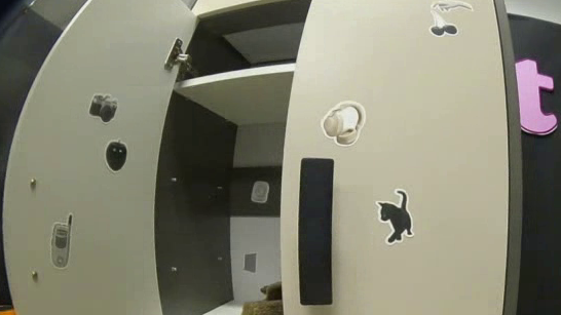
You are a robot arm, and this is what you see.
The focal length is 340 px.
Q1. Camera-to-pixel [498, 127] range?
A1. About 13.0 inches.

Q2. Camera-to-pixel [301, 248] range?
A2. About 12.6 inches.

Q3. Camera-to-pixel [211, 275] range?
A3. About 25.2 inches.

